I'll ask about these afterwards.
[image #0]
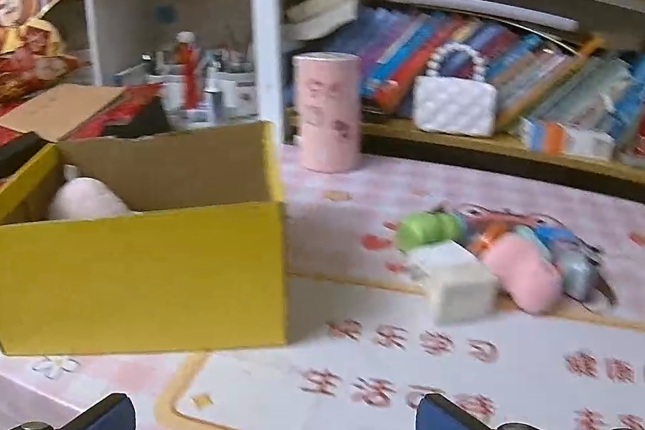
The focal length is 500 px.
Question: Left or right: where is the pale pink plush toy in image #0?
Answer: Right.

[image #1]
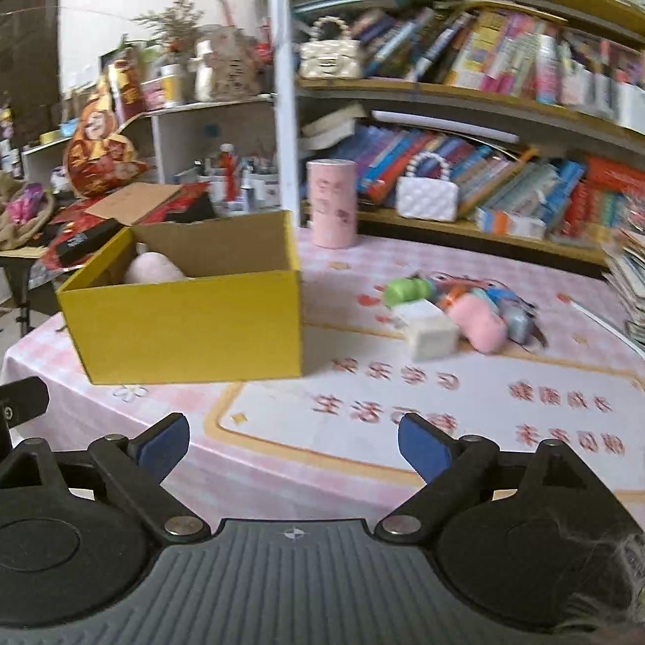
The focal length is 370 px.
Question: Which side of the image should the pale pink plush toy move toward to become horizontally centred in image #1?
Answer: Left.

